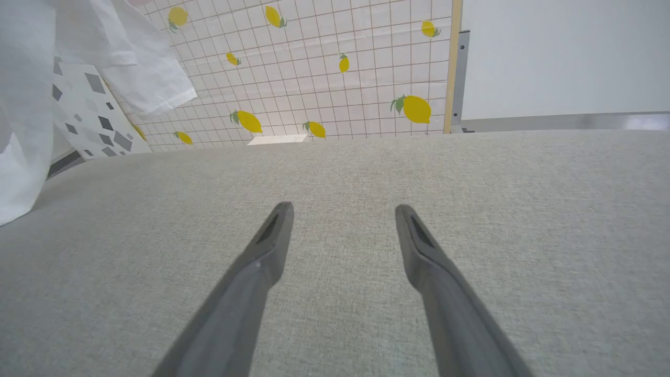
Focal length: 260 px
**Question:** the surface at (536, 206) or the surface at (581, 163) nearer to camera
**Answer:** The surface at (536, 206).

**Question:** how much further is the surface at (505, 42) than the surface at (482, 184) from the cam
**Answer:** About 55.7 cm.

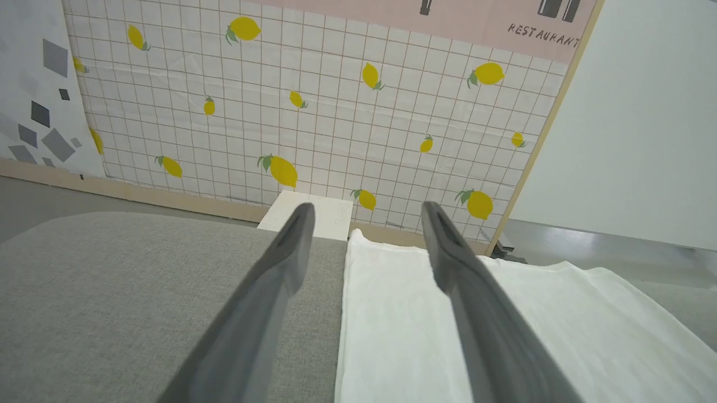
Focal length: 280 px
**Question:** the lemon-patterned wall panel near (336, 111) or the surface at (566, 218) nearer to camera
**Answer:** The lemon-patterned wall panel near (336, 111).

